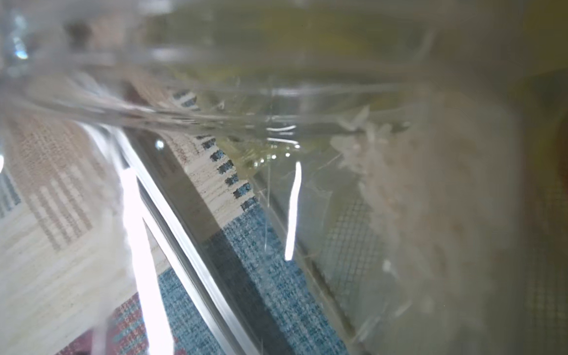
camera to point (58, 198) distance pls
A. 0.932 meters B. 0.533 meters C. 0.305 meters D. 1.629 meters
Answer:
C.
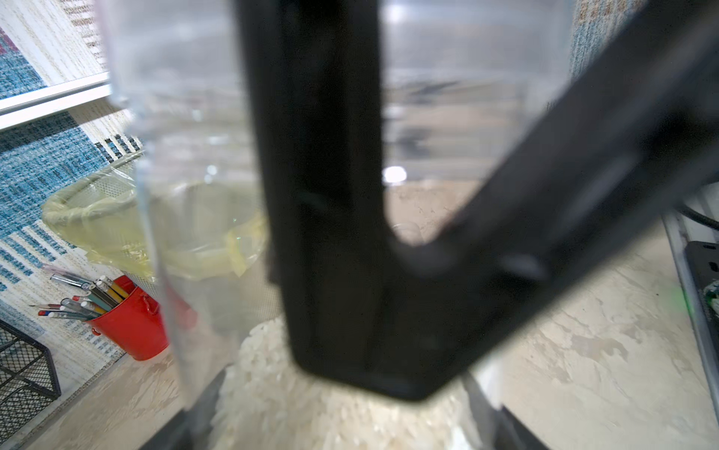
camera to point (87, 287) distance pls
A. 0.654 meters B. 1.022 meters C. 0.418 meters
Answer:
C.
